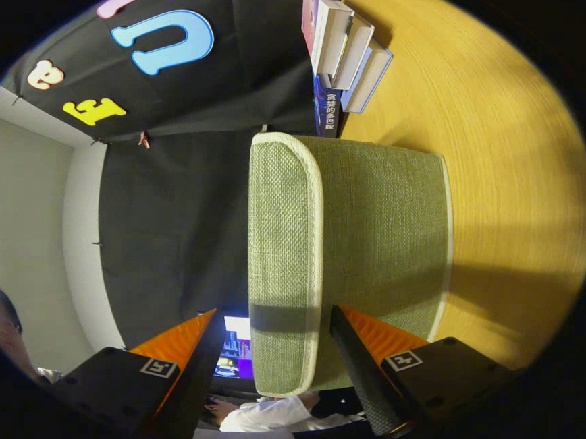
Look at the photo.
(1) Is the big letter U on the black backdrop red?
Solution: No, it's blue.
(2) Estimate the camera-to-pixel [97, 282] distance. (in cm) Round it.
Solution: 108 centimeters
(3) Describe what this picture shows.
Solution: A wide-angle, sideways view from a gripper with black and orange fingers shows a green fabric box on a wooden surface, with a few books beside it and a black backdrop decorated with colourful letters.
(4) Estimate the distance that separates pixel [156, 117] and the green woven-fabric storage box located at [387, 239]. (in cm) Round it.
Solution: 128 centimeters
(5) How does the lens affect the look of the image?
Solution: It gives a fisheye view, with curved distortion and dark rounded corners.
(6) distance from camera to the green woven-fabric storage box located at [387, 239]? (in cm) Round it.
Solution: 16 centimeters
